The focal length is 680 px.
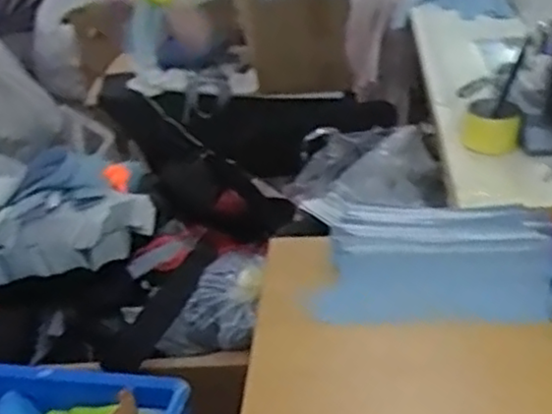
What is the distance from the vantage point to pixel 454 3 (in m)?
1.593

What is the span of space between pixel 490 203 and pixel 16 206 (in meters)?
0.655

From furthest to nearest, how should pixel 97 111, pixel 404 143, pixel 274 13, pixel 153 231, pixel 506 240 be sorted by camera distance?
1. pixel 97 111
2. pixel 274 13
3. pixel 404 143
4. pixel 153 231
5. pixel 506 240

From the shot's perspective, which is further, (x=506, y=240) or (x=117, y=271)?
(x=117, y=271)

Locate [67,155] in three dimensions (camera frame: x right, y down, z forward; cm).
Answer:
(-29.8, -7.3, 100.8)

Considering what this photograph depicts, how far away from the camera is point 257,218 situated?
120.7 cm

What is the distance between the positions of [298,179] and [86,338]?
455 mm

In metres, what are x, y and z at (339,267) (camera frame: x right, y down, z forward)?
(0.071, 0.068, 0.755)

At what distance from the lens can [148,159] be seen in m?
2.235

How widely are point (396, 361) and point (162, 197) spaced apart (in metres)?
0.582

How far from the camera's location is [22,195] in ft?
3.335

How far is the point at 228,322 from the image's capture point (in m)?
0.829

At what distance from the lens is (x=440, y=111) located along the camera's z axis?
1104 mm

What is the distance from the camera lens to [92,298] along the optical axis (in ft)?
3.193

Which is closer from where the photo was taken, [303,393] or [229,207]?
[303,393]

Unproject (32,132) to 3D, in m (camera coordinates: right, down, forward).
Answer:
(-0.788, -0.242, 2.299)

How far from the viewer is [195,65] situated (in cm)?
218.2

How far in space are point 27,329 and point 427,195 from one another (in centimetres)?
64.8

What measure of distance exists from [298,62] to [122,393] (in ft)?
4.088

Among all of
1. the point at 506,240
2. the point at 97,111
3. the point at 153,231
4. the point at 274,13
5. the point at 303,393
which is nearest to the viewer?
the point at 303,393

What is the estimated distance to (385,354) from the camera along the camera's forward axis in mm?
663

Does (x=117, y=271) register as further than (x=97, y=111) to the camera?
No

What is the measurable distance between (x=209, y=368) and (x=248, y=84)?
1.265 meters
